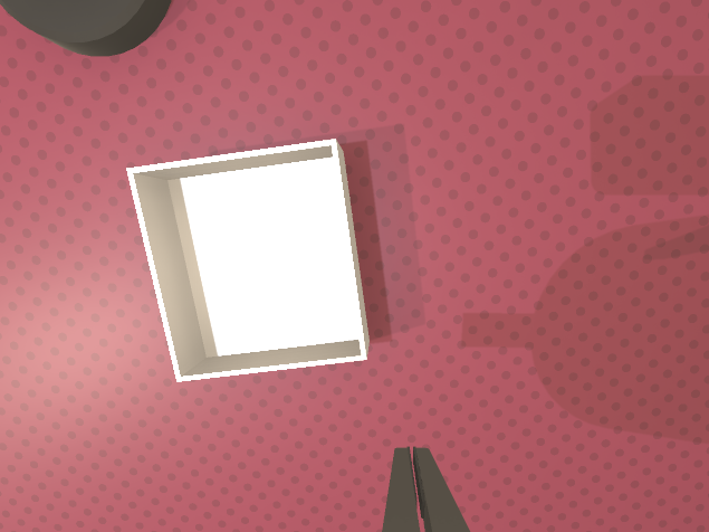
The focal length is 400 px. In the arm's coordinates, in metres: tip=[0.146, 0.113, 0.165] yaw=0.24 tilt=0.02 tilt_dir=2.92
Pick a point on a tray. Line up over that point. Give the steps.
Tray: at (254, 259)
Spot straight below the gripper: (397, 331)
Error right in the picture ≈ -0.083 m
Error up in the picture ≈ 0.042 m
Picture right, in the arm's axes = (cos(yaw), sin(yaw)) = (cos(0.24), sin(0.24)) = (0.971, 0.238)
Picture up, in the arm's axes = (-sin(yaw), cos(yaw)) = (-0.238, 0.971)
Move = error right × picture right + error up × picture up = -0.083 × (0.971, 0.238) + 0.042 × (-0.238, 0.971) = (-0.091, 0.021) m
Goal = tip + move = (0.146, 0.113) + (-0.091, 0.021) = (0.055, 0.134) m
Length of the move = √((-0.091)² + 0.021²) = 0.093 m
Lined up before the move (within 0.02 m)? 0.093 ≥ 0.02, so no
